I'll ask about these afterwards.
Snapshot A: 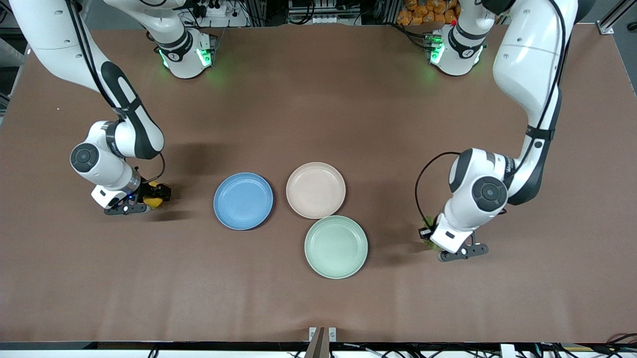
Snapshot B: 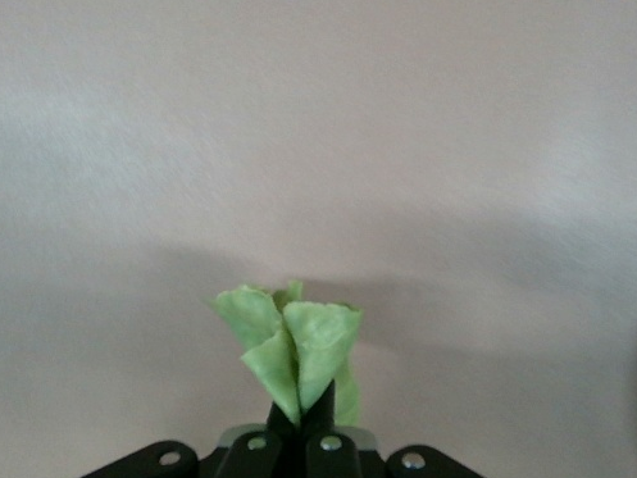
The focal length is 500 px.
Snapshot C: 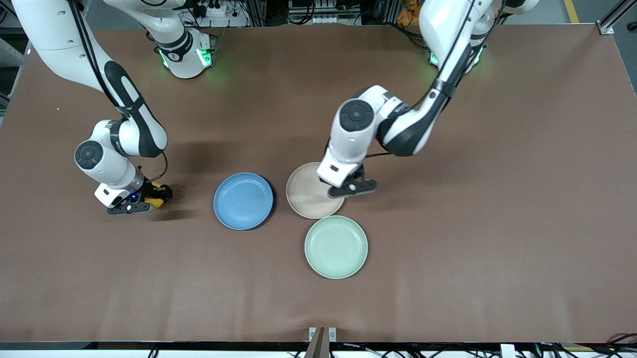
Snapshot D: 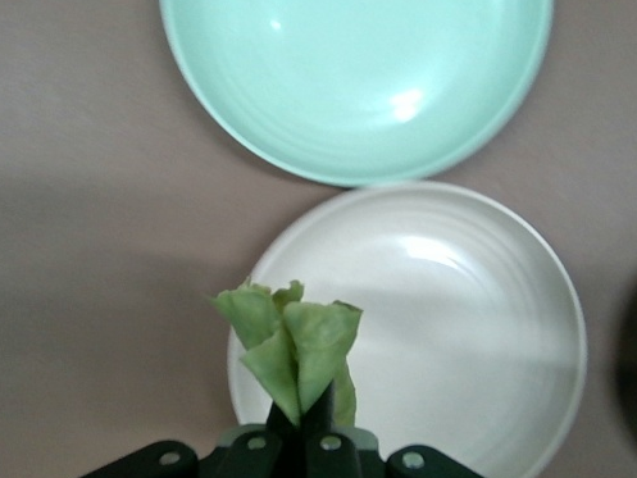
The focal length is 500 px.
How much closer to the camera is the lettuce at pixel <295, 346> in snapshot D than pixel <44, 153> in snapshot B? 0.086 meters
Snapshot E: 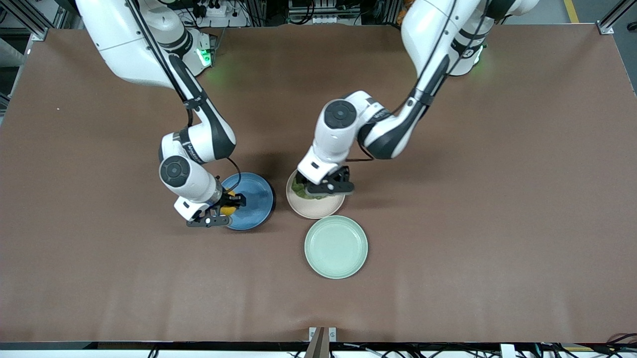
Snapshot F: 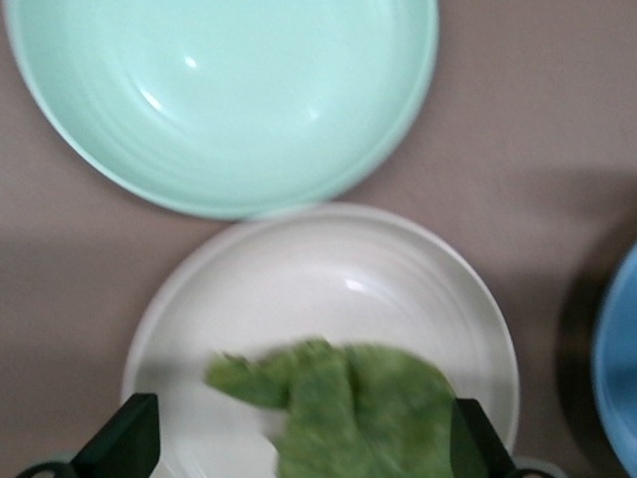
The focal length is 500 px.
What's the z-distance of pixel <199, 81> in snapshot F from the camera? 0.250 meters
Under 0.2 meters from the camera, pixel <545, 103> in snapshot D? no
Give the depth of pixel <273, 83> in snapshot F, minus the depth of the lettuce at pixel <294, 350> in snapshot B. 0.099 meters
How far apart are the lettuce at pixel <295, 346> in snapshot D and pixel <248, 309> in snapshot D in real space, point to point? 0.021 meters
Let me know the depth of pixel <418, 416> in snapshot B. 0.247 meters
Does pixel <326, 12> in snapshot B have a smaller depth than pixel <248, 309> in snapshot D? no
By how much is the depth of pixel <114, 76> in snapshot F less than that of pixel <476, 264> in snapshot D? 0.037 meters
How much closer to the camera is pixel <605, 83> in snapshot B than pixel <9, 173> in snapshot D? 0.045 meters
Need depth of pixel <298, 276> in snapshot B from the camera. 0.242 meters
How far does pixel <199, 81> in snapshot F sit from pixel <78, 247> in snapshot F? 0.104 meters
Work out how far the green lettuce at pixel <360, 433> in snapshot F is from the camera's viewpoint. 0.256 meters
